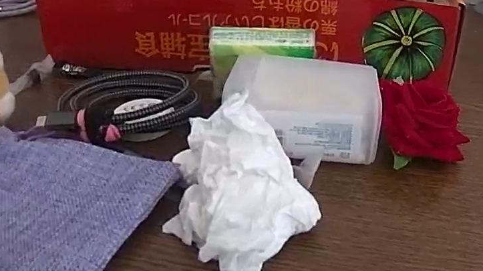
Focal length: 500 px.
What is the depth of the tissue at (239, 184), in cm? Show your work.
True span ~ 6.2 cm
Edge pixels: (181, 239), (281, 146)
Span in pixels = sqrt((281 - 181)**2 + (239 - 146)**2) = 137 px
Distance = focal length * true span / span in pixels = 500 * 6.2 / 137 = 22.6 cm
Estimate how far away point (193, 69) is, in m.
0.375
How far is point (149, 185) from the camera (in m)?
0.238
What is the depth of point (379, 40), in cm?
32.3
